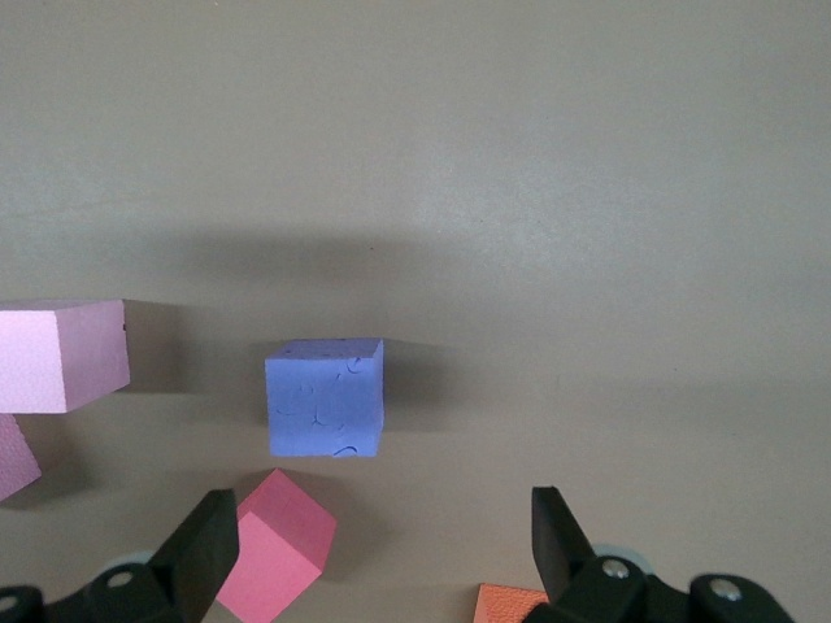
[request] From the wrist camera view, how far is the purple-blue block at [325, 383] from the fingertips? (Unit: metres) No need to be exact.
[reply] 0.13 metres
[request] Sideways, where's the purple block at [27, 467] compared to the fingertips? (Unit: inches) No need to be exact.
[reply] left: 10 inches
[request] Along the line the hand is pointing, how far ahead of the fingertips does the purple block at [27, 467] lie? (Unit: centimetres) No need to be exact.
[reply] 18 centimetres
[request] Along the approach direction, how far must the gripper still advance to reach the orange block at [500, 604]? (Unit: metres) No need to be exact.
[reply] 0.17 metres
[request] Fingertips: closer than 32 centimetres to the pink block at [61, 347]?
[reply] yes
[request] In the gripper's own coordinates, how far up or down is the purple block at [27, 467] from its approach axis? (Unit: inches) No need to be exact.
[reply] down: 3 inches
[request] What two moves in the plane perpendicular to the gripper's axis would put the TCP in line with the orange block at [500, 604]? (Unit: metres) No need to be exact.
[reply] right: 0.07 metres and down: 0.16 metres
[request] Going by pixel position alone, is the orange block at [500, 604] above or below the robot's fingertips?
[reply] below
